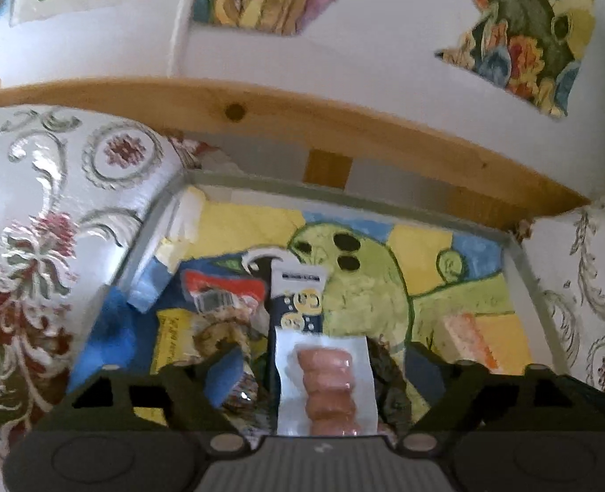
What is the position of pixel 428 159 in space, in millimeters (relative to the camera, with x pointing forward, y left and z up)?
(340, -139, 99)

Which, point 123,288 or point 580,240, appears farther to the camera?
point 580,240

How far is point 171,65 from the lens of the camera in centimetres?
32.7

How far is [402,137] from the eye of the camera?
32.6 centimetres

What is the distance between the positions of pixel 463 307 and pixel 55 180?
1.170 feet

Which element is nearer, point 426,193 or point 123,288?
point 123,288

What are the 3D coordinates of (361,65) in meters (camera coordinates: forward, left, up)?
(0.342, -0.066, 0.214)

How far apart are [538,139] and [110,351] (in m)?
0.56

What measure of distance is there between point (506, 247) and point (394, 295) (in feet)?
0.53

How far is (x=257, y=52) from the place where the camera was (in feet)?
1.08

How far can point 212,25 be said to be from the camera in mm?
306

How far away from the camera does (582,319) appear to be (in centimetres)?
24.1

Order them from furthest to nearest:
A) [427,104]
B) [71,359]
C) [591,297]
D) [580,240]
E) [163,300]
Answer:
[427,104], [580,240], [591,297], [163,300], [71,359]

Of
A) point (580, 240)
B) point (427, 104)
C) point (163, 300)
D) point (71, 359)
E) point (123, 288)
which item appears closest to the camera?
point (71, 359)

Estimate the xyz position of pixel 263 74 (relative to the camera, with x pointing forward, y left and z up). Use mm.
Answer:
(345, 48, 201)

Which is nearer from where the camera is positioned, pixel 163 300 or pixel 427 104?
pixel 163 300

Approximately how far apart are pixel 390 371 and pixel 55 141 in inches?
12.09

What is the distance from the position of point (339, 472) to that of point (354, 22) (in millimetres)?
403

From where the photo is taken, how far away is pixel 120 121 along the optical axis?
0.815 feet

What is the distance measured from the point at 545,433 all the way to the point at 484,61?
439mm

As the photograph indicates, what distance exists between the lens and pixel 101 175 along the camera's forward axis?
0.701 ft

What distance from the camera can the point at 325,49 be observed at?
0.33m

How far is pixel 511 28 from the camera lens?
0.973ft
